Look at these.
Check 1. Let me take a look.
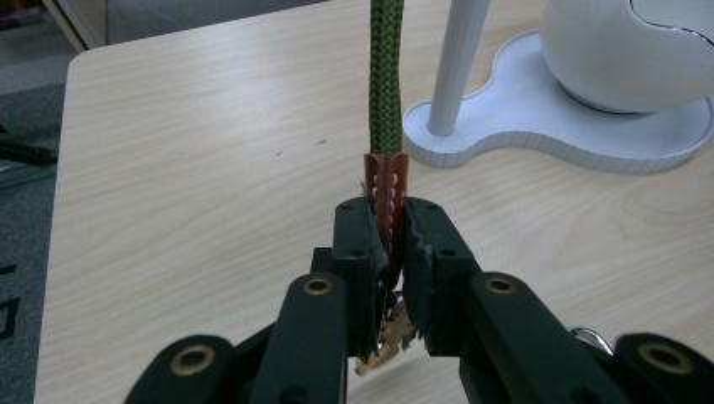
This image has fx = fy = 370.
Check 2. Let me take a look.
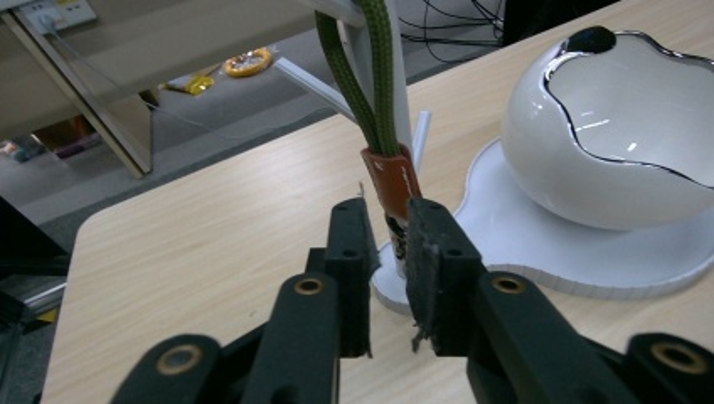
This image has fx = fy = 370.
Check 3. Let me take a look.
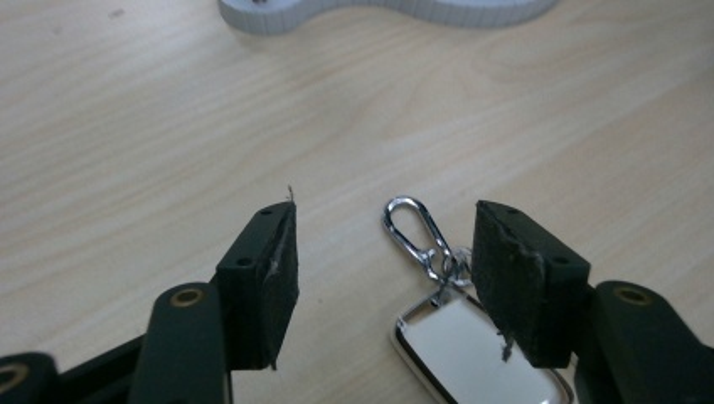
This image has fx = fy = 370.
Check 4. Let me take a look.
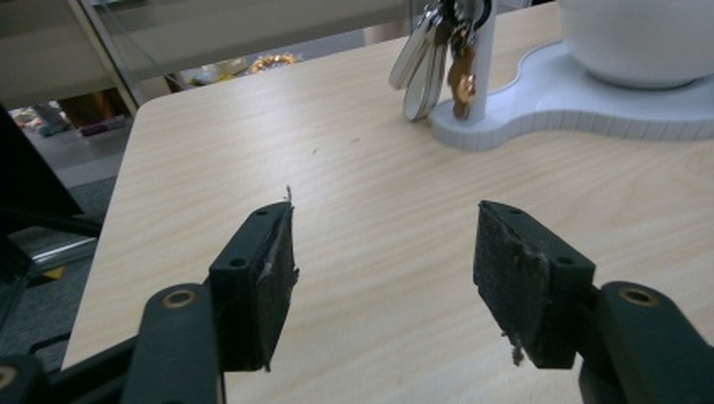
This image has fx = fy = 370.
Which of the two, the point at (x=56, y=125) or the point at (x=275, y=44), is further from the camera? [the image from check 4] the point at (x=56, y=125)
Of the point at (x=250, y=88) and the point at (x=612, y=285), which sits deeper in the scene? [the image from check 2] the point at (x=250, y=88)
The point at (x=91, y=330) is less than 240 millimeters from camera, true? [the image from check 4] yes
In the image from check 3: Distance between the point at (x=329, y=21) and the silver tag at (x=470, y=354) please about 202 millimeters
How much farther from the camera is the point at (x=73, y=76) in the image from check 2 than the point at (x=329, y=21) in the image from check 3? 1073 millimeters
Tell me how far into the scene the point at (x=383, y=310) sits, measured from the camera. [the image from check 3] about 163 millimeters
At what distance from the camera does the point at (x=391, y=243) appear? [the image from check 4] about 212 millimeters
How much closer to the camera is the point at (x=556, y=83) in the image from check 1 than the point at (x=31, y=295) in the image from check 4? 804 millimeters
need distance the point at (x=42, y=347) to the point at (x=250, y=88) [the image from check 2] about 1480 millimeters
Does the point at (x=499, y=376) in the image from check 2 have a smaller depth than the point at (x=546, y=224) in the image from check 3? yes
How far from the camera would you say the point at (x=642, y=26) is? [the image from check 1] about 212 millimeters
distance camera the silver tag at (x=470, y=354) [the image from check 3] about 140 millimeters
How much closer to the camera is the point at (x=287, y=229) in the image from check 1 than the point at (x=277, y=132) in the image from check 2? 1456 millimeters
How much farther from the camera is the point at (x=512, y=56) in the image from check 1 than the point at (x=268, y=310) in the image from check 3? 244 millimeters
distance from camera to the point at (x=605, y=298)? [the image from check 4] about 64 millimeters
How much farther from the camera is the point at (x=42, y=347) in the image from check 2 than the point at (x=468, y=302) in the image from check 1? 1017 millimeters
